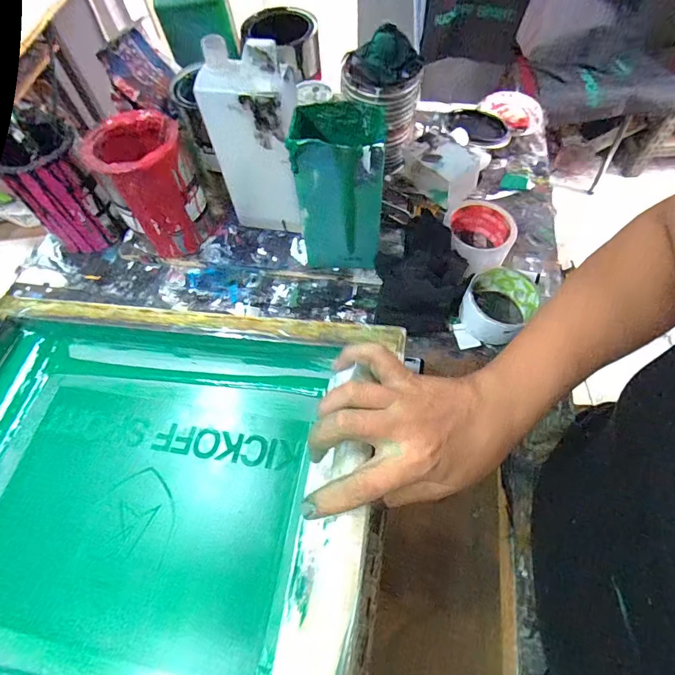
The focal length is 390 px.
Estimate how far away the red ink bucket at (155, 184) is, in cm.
51.3
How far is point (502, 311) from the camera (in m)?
0.450
